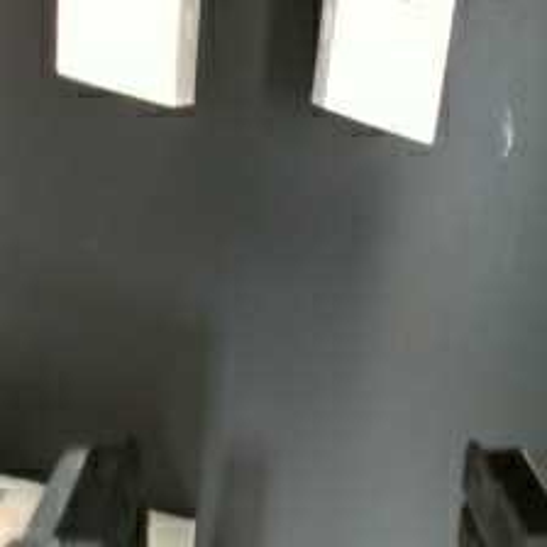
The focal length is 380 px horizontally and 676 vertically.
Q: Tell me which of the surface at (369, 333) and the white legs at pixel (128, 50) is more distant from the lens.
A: the surface at (369, 333)
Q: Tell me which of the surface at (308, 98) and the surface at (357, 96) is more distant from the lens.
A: the surface at (308, 98)
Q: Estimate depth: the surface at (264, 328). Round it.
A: ~14 centimetres
